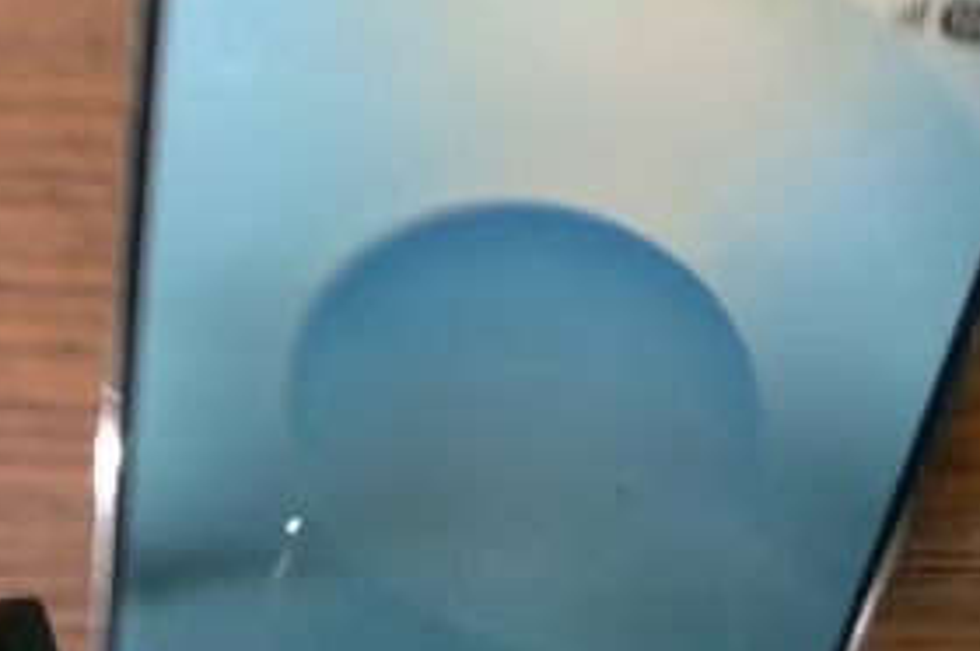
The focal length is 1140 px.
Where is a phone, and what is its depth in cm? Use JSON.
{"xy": [596, 131], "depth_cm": 9.2}
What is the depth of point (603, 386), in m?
0.100
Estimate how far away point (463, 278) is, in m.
0.097
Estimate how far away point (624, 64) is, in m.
0.090
